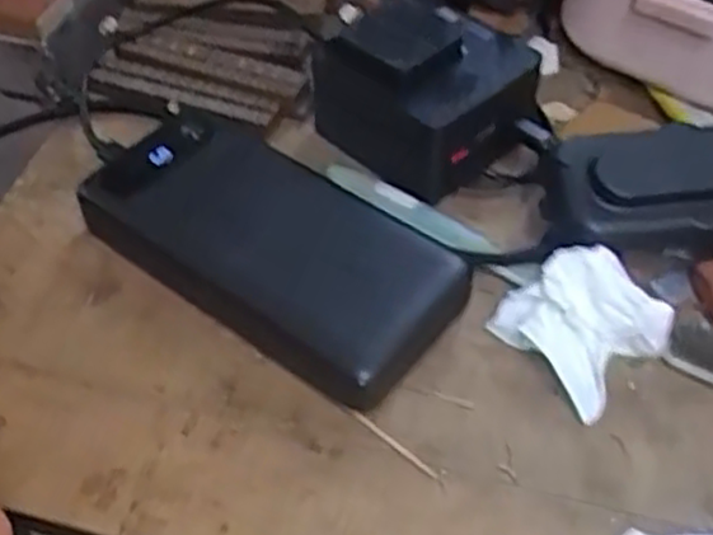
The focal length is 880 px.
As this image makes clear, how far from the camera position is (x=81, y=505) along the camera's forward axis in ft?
0.983

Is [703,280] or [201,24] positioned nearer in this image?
[703,280]

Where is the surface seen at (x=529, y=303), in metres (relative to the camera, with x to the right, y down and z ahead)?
(0.065, 0.013, 0.334)

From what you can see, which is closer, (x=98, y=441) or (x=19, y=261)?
(x=98, y=441)

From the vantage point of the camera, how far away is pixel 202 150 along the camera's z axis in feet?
1.224

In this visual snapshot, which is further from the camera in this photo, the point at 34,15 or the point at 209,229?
the point at 34,15

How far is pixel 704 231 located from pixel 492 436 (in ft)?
0.373

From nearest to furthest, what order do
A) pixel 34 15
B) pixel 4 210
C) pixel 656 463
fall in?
pixel 656 463 < pixel 4 210 < pixel 34 15

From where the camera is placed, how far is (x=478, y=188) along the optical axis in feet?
1.284

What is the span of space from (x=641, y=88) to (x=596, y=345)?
15.3cm

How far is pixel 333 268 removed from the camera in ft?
1.097

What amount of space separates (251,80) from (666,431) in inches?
9.50

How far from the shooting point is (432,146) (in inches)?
14.42

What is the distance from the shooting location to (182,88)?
422 millimetres

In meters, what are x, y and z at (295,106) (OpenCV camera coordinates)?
(-0.029, -0.076, 0.418)

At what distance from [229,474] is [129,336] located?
3.00 inches

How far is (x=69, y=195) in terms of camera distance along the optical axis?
392 millimetres

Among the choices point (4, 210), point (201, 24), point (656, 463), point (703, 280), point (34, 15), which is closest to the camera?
point (656, 463)

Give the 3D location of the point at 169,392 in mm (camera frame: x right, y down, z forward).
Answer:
(-70, 46, 328)

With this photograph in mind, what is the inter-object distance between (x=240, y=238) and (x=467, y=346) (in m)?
0.097

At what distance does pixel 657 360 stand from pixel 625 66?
0.547ft

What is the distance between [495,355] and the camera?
33.9 centimetres

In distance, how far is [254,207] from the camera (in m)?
0.353
